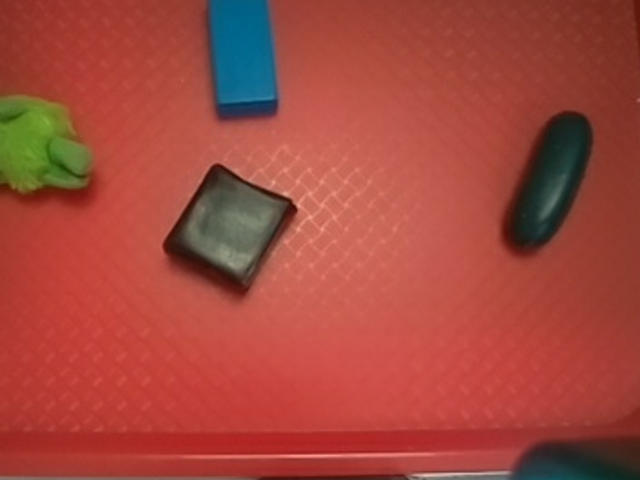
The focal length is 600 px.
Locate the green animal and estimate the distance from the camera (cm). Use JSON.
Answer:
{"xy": [15, 140], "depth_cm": 24.9}

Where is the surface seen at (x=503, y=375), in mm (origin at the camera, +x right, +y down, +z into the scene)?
(85, 62, 275)

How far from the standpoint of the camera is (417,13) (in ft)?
1.004

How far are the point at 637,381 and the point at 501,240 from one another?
0.093 m

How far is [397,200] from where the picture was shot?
0.287 m

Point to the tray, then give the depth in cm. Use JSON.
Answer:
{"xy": [285, 421], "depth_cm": 26.4}

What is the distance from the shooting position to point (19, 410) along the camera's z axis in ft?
0.838

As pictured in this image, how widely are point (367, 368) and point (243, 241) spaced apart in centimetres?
8.0

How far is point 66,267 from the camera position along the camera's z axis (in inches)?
10.59

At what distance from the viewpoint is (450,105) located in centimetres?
29.8

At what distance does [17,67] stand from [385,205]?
0.614 ft

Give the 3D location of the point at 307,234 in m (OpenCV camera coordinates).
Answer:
(-0.006, -0.003, 0.281)

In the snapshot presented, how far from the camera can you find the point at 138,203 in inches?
10.91

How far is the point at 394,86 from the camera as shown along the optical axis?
0.298m

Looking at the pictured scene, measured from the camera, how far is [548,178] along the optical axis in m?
0.278

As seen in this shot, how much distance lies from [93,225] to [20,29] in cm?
10.4
